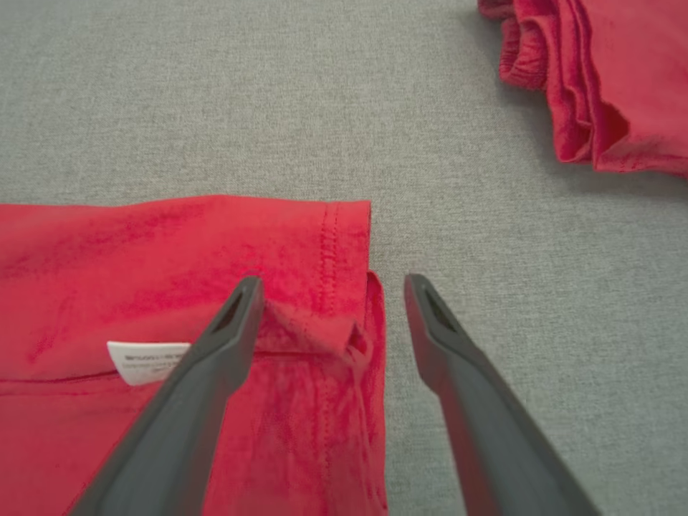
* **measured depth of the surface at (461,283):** 0.17 m
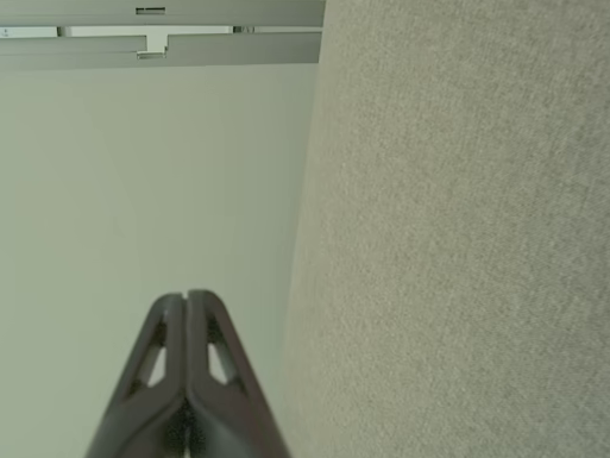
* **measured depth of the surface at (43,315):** 0.85 m
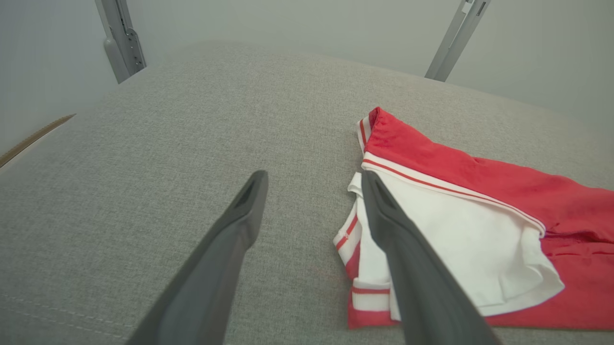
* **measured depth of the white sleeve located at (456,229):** 0.18 m
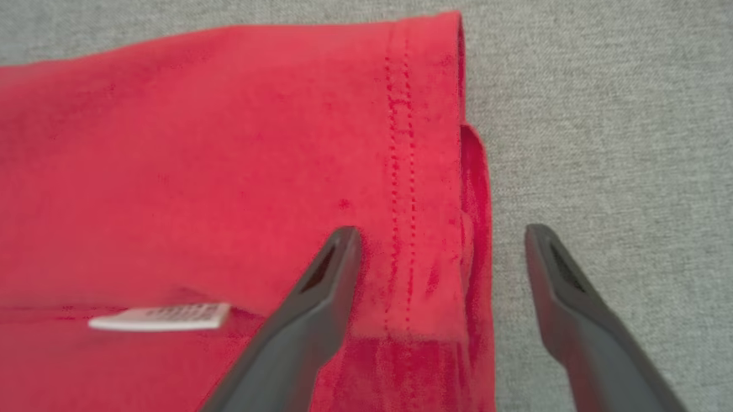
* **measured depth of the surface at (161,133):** 0.12 m
